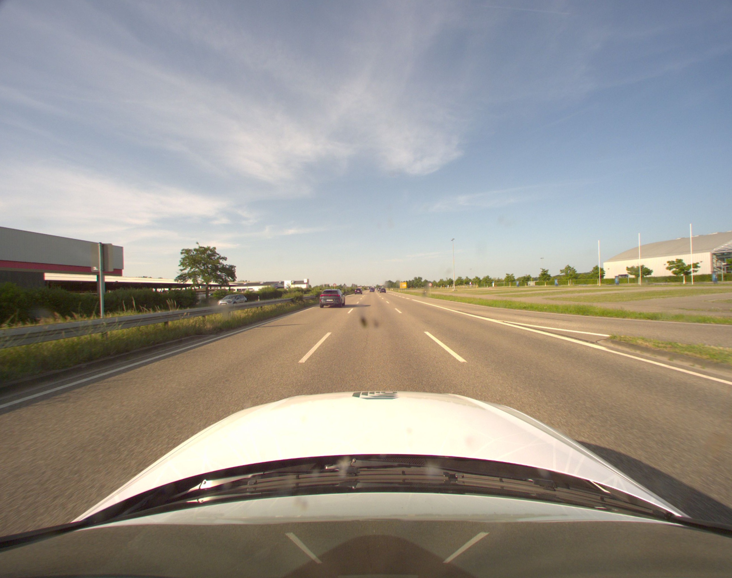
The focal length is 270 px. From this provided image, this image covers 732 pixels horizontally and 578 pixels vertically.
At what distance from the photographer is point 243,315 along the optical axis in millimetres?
13523

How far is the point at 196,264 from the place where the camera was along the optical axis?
4485 cm

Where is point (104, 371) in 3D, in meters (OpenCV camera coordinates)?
(-5.09, 1.59, 5.22)

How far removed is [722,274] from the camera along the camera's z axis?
6525 cm

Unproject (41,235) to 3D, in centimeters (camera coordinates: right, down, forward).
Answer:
(-3817, -589, 3168)

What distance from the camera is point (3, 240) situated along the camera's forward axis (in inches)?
1117

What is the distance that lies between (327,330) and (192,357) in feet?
15.4

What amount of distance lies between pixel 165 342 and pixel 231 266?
1954 inches

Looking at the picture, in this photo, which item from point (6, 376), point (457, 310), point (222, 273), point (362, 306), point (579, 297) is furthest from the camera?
point (222, 273)

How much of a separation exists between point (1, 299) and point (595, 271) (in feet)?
360

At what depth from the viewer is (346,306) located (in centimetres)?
2434

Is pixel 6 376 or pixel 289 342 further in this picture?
pixel 289 342

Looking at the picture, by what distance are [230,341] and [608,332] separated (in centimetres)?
1175

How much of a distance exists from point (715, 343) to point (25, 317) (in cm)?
3944

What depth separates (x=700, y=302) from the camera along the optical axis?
25238 mm

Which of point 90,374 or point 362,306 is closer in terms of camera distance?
point 90,374

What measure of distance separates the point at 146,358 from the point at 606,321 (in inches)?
644

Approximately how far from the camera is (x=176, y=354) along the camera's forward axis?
263 inches

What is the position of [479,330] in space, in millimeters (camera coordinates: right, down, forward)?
(3761, 1484, 9461)

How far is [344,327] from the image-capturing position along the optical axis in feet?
36.5

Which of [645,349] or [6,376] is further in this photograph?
[645,349]

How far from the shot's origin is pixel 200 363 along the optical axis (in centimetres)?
574

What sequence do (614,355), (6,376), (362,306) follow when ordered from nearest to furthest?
(6,376)
(614,355)
(362,306)
